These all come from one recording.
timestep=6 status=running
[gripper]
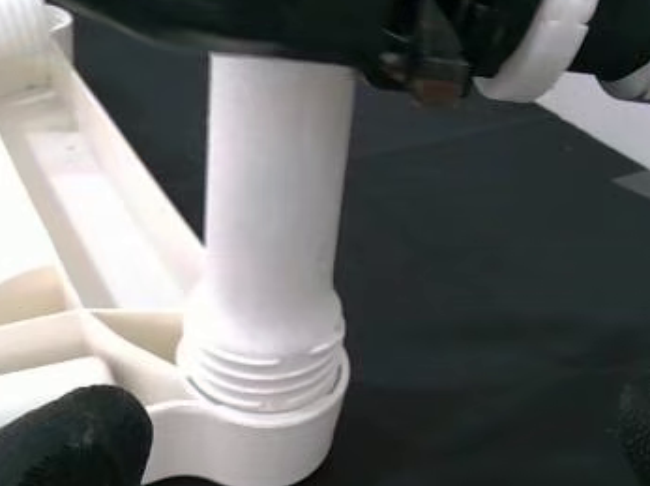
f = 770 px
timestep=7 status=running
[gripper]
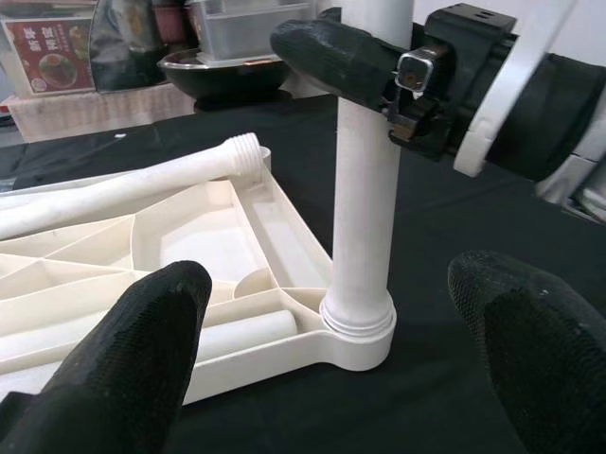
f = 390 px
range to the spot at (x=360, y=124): 18.7 centimetres.
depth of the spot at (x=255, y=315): 29.0 centimetres.
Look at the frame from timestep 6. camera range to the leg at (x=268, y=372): 22.8 centimetres.
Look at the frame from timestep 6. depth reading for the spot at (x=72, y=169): 39.6 centimetres.
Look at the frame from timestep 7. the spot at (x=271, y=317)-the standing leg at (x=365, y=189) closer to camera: The standing leg at (x=365, y=189).
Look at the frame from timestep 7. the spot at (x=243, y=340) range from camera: 26.6 centimetres.
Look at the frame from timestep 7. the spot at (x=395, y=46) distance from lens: 15.0 centimetres.
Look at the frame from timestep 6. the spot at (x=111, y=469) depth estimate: 8.6 centimetres.
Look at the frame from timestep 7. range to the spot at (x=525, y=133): 14.5 centimetres.
